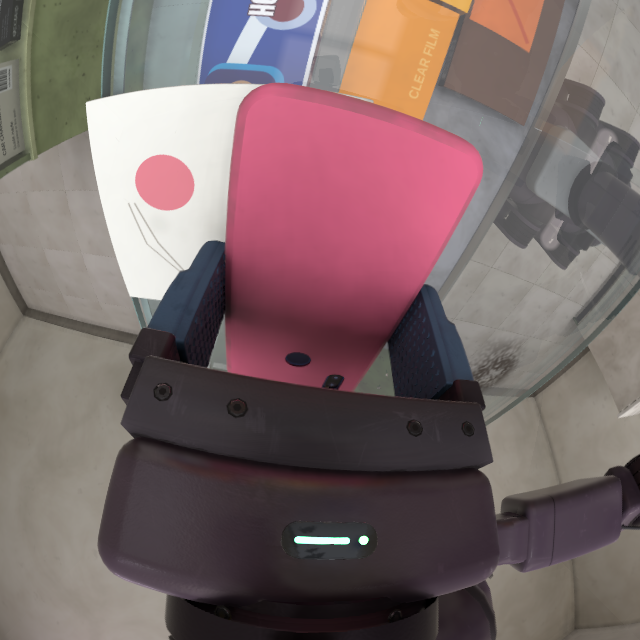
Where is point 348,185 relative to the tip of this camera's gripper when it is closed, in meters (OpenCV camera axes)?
(0.010, -0.030, -0.047)

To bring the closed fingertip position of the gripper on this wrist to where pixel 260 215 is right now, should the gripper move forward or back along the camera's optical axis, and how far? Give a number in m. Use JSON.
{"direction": "back", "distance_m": 0.039}

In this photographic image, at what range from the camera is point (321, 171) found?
0.264ft

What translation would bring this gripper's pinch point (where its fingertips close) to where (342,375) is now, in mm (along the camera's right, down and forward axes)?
(14, 44, 33)

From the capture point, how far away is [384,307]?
0.404 feet

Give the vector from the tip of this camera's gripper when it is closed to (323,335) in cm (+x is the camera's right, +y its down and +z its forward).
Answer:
(0.3, 1.9, 0.7)

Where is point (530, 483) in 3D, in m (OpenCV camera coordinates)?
(1.757, 1.365, 1.694)

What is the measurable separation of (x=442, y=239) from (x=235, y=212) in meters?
0.074

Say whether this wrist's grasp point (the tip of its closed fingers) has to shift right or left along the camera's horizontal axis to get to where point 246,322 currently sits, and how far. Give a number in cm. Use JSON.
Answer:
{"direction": "left", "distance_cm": 3.3}

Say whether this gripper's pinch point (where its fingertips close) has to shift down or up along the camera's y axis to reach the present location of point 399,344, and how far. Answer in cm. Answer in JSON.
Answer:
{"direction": "down", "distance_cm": 2.3}

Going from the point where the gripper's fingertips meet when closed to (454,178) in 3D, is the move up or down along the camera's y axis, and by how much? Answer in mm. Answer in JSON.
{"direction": "up", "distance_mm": 34}

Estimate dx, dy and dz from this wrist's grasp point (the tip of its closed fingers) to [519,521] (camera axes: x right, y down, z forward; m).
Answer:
(0.242, 0.256, 0.100)

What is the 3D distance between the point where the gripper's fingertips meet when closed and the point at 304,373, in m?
0.054

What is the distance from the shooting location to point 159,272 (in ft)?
0.562

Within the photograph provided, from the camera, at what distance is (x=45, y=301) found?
158.1 cm

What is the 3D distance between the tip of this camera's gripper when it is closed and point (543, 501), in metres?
0.380

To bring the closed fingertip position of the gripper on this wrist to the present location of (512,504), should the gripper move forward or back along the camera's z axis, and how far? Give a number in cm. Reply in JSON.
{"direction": "forward", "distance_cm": 14.9}

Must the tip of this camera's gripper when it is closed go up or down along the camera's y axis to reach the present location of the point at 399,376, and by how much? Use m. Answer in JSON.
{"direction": "down", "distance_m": 0.037}

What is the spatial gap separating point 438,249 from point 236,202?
74mm

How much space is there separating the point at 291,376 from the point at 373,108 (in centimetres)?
14.0
